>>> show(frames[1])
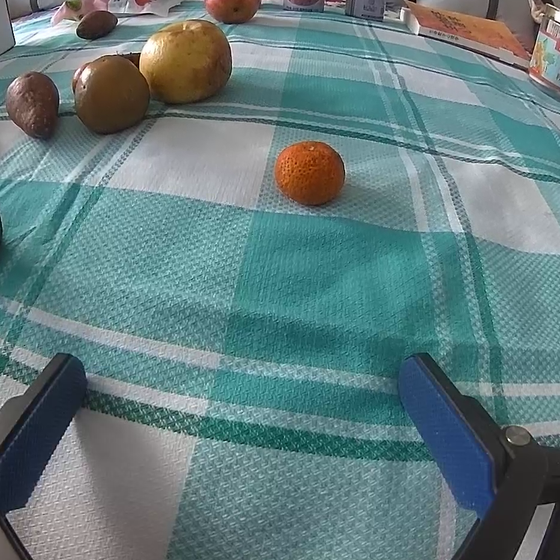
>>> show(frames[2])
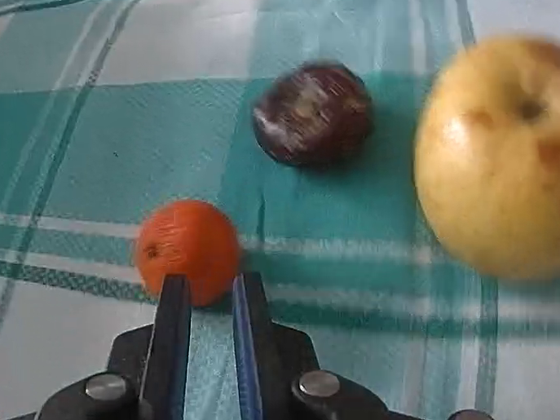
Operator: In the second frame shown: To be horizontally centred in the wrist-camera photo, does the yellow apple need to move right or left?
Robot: Left.
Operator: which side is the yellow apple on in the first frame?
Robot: Left.
